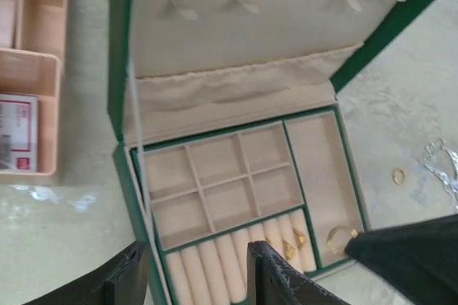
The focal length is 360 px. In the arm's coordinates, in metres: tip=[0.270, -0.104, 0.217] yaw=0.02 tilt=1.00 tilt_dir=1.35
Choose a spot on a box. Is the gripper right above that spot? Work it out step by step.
Box: at (11, 109)
Where the gripper would land: (135, 240)
Offset right in the picture: about -0.109 m
Offset up in the picture: about 0.107 m
Picture right, in the arm's axes = (cos(yaw), sin(yaw)) = (cos(0.02), sin(0.02)) = (1.000, 0.020)
Picture up, in the arm's axes = (-sin(yaw), cos(yaw)) = (-0.020, 1.000)
Move = offset right * picture right + offset up * picture up = -0.109 * (1.000, 0.020) + 0.107 * (-0.020, 1.000) = (-0.111, 0.105) m
New position = tip + move = (0.270, -0.104) + (-0.111, 0.105) = (0.159, 0.001) m
Length of the move = sqrt((-0.111)^2 + 0.105^2) = 0.153 m
Lined up (within 0.02 m)? 0.153 >= 0.02, so no
